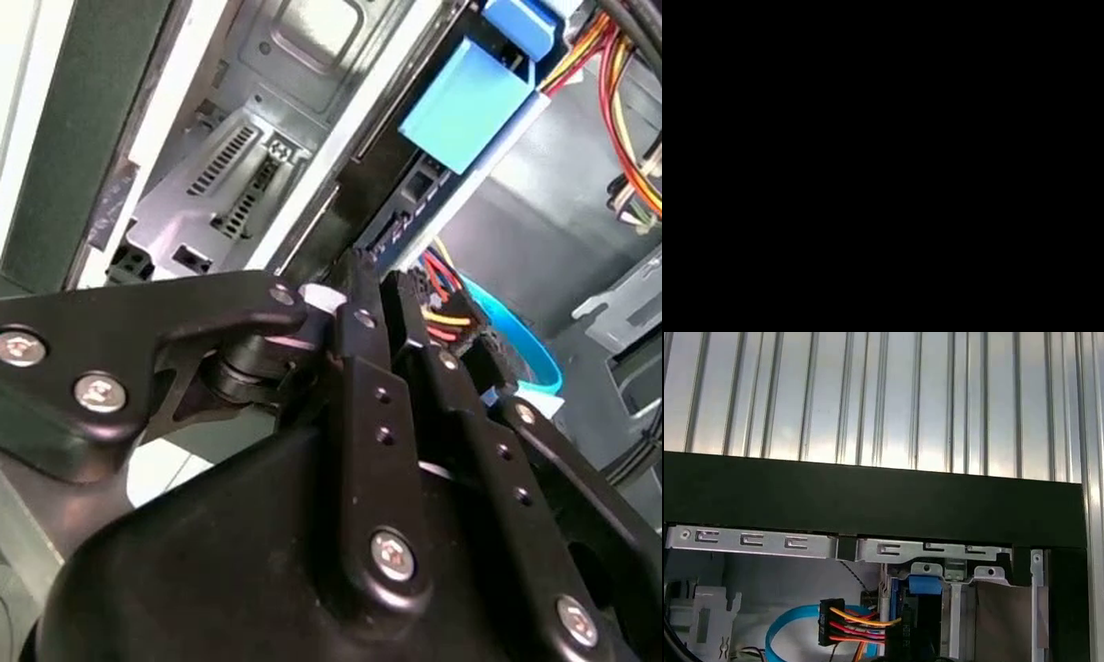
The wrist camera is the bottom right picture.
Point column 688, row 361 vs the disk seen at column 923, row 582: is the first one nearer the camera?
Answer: No.
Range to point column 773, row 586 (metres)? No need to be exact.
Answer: 0.31 metres.
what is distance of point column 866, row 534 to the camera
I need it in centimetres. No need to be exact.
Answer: 16 centimetres.
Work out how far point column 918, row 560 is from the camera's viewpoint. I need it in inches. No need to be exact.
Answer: 7 inches.
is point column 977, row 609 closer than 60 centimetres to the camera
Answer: Yes.
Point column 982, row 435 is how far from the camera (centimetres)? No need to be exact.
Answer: 36 centimetres.
